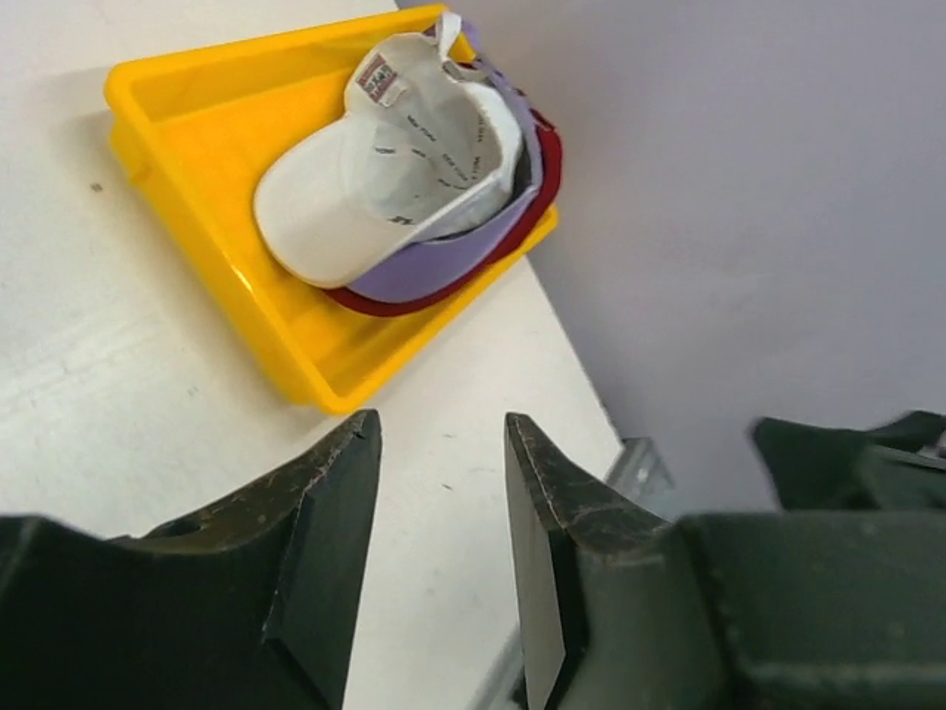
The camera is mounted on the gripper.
Teleop check — nudging the hand 39 inches forward, would it still be short of the white hat?
=> no
From where this photo was taken, how far away is the yellow tray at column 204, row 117, in inches? Answer in a sentence.
=> The z-distance from the camera to the yellow tray is 17 inches.
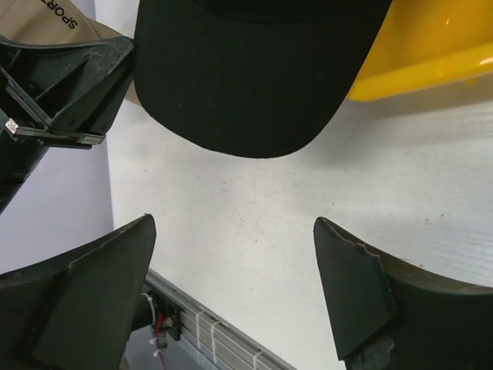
Teleop check — nudging the hand 5 inches forward, would it still be short of the tan hat at column 35, row 22?
=> yes
From where this photo was taken, how far away is the black hat at column 247, row 77, in inches? Answer in a sentence.
=> The z-distance from the camera to the black hat at column 247, row 77 is 7 inches.
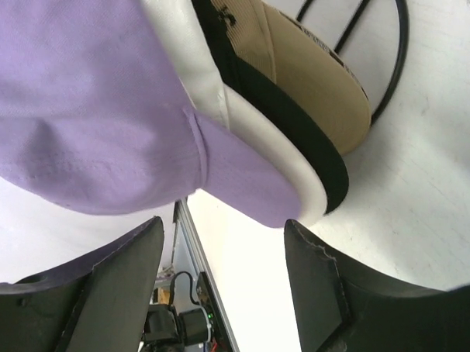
From where this photo was taken, how far away is the purple hat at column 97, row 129, in inches? Answer in a sentence.
=> The z-distance from the camera to the purple hat is 5 inches.
